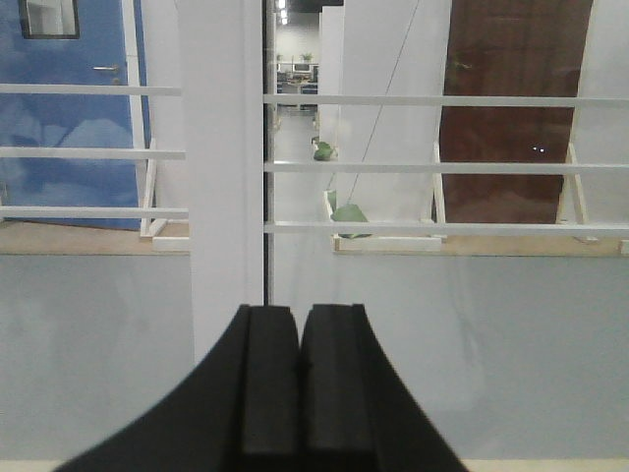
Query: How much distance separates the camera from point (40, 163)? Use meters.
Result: The depth is 0.518 meters.
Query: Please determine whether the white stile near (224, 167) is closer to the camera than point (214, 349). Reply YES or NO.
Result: NO.
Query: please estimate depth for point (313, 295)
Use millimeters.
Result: 542 millimeters from the camera.
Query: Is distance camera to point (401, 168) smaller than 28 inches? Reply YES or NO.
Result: YES.
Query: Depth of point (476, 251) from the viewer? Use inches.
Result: I'd estimate 20.7 inches.
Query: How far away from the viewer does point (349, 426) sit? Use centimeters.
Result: I'd say 7.5 centimeters.
